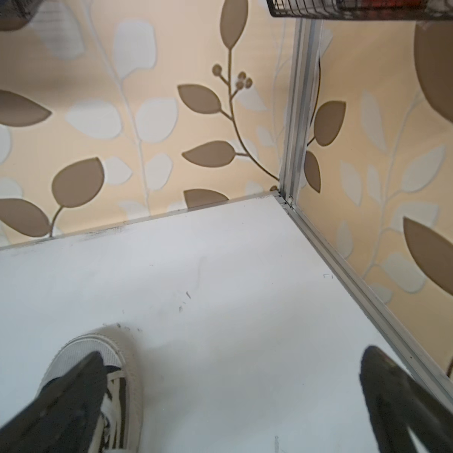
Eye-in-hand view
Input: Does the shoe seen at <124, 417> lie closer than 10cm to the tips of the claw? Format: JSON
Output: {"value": false}
